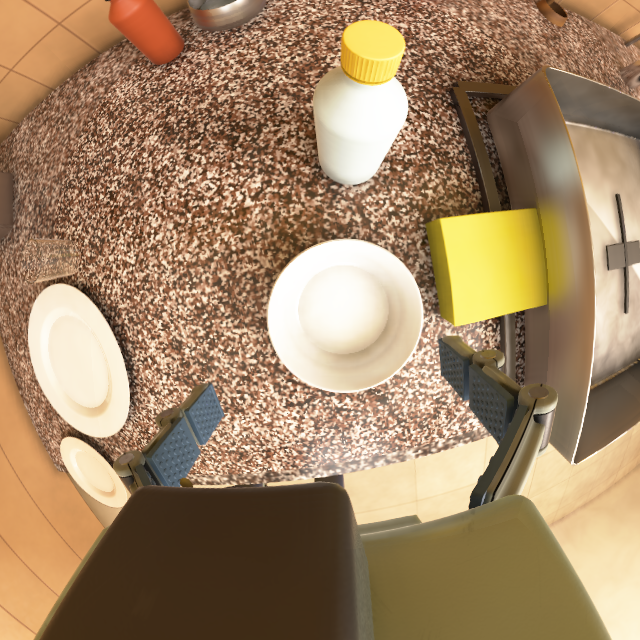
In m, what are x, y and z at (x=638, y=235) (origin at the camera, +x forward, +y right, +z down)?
(0.276, 0.561, -0.149)

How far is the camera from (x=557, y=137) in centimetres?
16.9

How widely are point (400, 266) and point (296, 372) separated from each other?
14.3cm

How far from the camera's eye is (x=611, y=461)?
149.1cm

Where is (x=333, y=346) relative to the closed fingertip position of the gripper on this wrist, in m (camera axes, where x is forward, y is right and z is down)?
(0.160, 0.012, -0.006)

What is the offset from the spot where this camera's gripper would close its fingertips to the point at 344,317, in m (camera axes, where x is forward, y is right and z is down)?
(0.153, 0.024, -0.039)

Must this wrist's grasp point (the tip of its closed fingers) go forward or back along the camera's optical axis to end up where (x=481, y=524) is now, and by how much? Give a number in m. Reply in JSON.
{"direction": "back", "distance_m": 0.134}

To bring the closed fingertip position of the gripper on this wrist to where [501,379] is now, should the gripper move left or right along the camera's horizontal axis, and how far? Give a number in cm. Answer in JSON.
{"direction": "right", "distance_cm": 7.0}

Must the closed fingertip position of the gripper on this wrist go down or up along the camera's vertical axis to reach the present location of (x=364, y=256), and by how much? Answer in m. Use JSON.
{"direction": "up", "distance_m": 0.100}

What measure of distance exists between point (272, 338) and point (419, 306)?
144mm

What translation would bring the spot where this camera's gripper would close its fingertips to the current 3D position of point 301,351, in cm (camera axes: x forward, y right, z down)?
(14.5, -2.3, -0.2)

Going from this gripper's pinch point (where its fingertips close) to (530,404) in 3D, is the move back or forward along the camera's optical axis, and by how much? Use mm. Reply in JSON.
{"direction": "back", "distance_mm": 89}

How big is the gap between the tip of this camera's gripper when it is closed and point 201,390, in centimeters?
7.4

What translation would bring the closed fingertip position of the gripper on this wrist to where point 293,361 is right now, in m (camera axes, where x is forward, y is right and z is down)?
(0.124, -0.030, 0.006)

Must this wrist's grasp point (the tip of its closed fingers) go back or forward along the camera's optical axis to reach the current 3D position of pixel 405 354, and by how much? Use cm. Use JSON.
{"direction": "forward", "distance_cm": 11.3}

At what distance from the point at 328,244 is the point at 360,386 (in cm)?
14.3

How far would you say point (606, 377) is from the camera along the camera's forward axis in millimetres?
331

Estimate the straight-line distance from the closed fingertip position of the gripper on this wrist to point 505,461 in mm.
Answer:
116

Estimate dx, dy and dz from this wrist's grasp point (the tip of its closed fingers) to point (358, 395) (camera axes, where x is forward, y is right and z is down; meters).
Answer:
(0.180, 0.044, 0.056)

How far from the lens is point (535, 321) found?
293 mm
